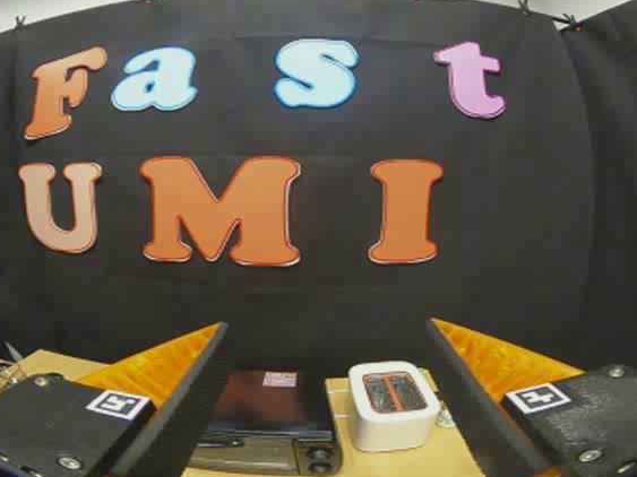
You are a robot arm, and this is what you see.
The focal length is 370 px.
What's the depth of the surface at column 468, row 243 in this frame? [mm] Just the number.
803
how far between the surface at column 226, row 188 and the surface at column 468, row 243
[mm] Just the number.
559
Guess how far the surface at column 226, row 188 is from the lens. [mm] Just the number.
767
Which is closer to where the photo was taken from, the surface at column 163, row 115 or the surface at column 579, row 383?
surface at column 579, row 383
please estimate depth for the surface at column 223, row 198
[mm] Just the number.
768
